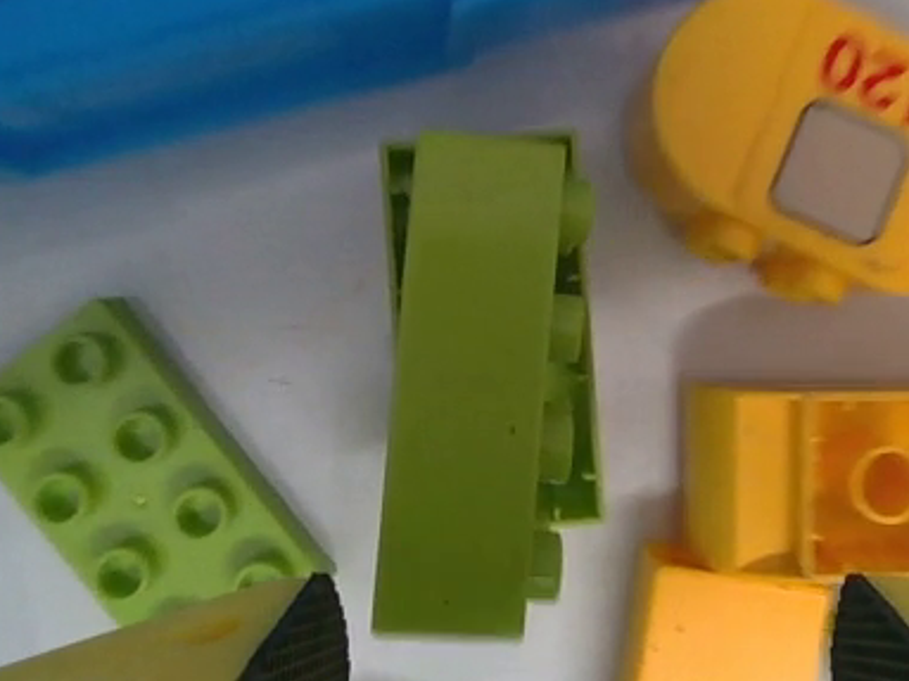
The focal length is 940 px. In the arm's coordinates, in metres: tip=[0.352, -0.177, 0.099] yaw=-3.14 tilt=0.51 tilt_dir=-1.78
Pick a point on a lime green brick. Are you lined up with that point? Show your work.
Lime green brick: at (475, 383)
Spot straight below the gripper: (562, 552)
Offset right in the image: about -0.011 m
Offset up in the image: about 0.023 m
Image right, in the arm's axes = (cos(yaw), sin(yaw)) = (cos(-3.14), sin(-3.14)) = (-1.000, -0.002)
Image up, in the arm's axes = (-sin(yaw), cos(yaw)) = (0.002, -1.000)
Move = offset right * image right + offset up * image up = -0.011 * (-1.000, -0.002) + 0.023 * (0.002, -1.000) = (0.011, -0.023) m
New position = tip + move = (0.352, -0.177) + (0.011, -0.023) = (0.363, -0.200) m
Distance to move = sqrt(0.011^2 + (-0.023)^2) = 0.025 m
Lined up (within 0.02 m)? 0.025 >= 0.02, so no
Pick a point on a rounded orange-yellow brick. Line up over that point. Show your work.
Rounded orange-yellow brick: at (834, 148)
Spot straight below the gripper: (562, 552)
Offset right in the image: about 0.044 m
Offset up in the image: about 0.057 m
Image right, in the arm's axes = (cos(yaw), sin(yaw)) = (cos(-3.14), sin(-3.14)) = (-1.000, -0.002)
Image up, in the arm's axes = (-sin(yaw), cos(yaw)) = (0.002, -1.000)
Move = offset right * image right + offset up * image up = 0.044 * (-1.000, -0.002) + 0.057 * (0.002, -1.000) = (-0.044, -0.057) m
New position = tip + move = (0.352, -0.177) + (-0.044, -0.057) = (0.308, -0.234) m
Distance to move = sqrt((-0.044)^2 + (-0.057)^2) = 0.072 m
Lined up already (within 0.02 m)? 0.072 >= 0.02, so no
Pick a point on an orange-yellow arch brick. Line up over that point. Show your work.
Orange-yellow arch brick: at (860, 480)
Spot straight below the gripper: (562, 552)
Offset right in the image: about 0.053 m
Offset up in the image: about 0.004 m
Image right, in the arm's axes = (cos(yaw), sin(yaw)) = (cos(-3.14), sin(-3.14)) = (-1.000, -0.002)
Image up, in the arm's axes = (-sin(yaw), cos(yaw)) = (0.002, -1.000)
Move = offset right * image right + offset up * image up = 0.053 * (-1.000, -0.002) + 0.004 * (0.002, -1.000) = (-0.053, -0.004) m
New position = tip + move = (0.352, -0.177) + (-0.053, -0.004) = (0.299, -0.181) m
Distance to move = sqrt((-0.053)^2 + (-0.004)^2) = 0.053 m
Lined up already (within 0.02 m)? 0.053 >= 0.02, so no
